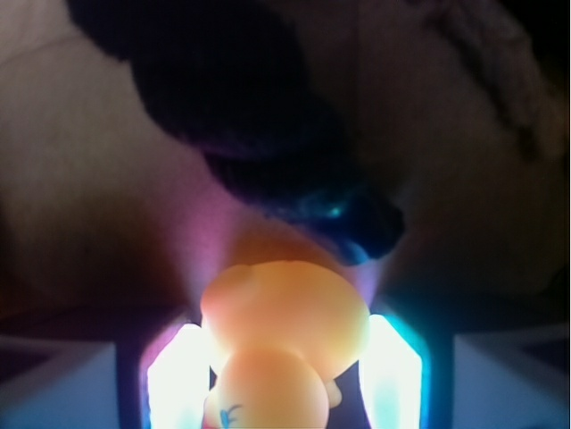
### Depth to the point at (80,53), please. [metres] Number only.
0.042

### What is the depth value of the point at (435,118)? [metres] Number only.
0.045

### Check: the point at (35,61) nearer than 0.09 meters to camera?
yes

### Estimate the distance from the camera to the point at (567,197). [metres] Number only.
0.049

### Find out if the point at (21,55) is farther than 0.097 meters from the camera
no

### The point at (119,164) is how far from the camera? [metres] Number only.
0.050

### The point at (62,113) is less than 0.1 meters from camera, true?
yes

